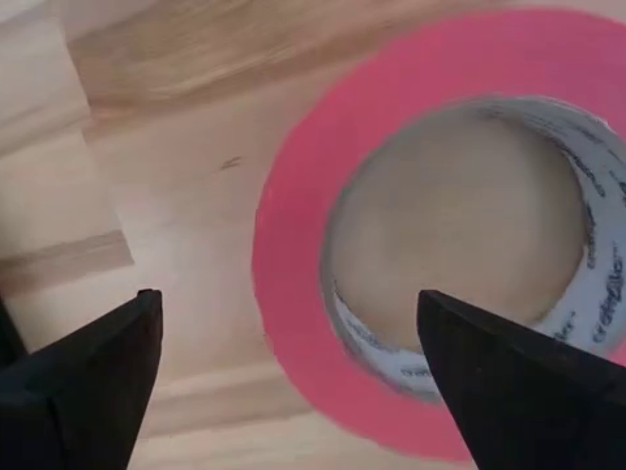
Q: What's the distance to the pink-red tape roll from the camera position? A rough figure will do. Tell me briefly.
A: Looks like 91 mm.
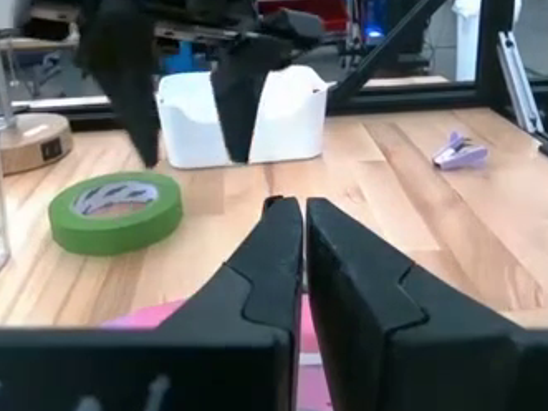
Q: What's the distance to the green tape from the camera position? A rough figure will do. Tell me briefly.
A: Looks like 450 mm.
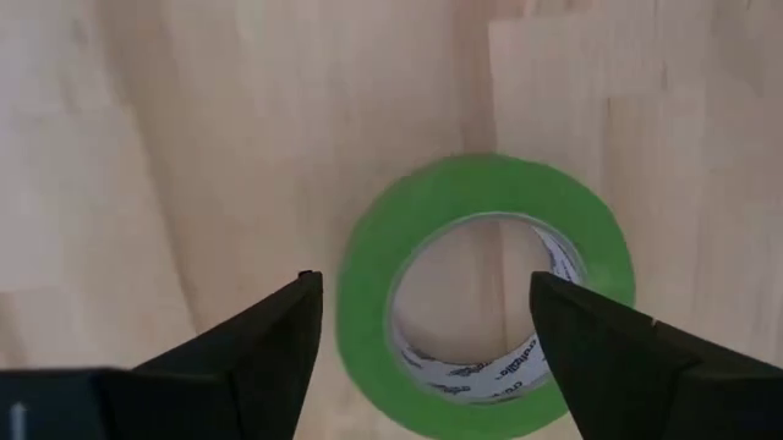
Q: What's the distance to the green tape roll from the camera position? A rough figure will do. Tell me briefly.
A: Looks like 142 mm.
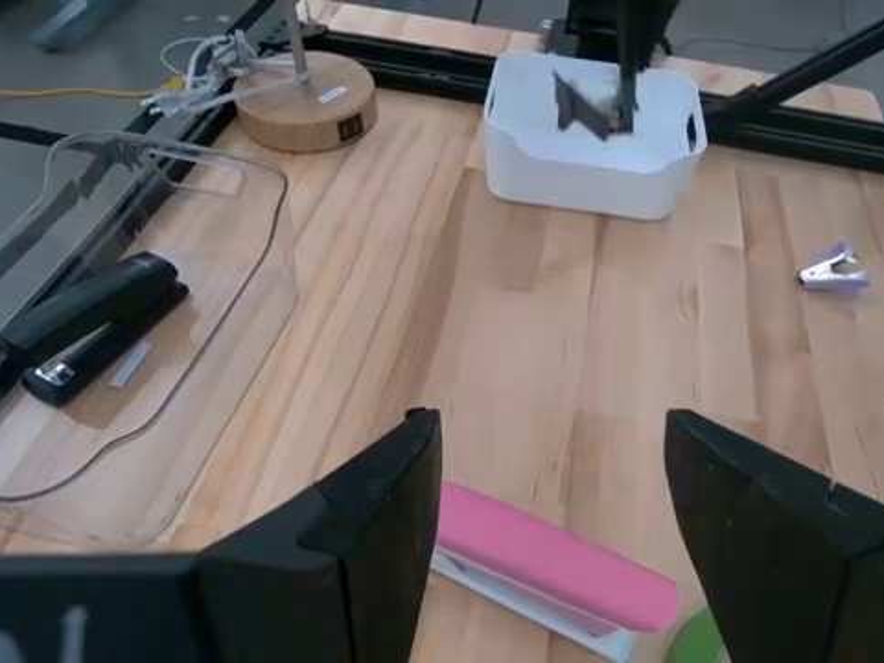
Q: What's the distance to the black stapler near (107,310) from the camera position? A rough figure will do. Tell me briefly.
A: Looks like 407 mm.
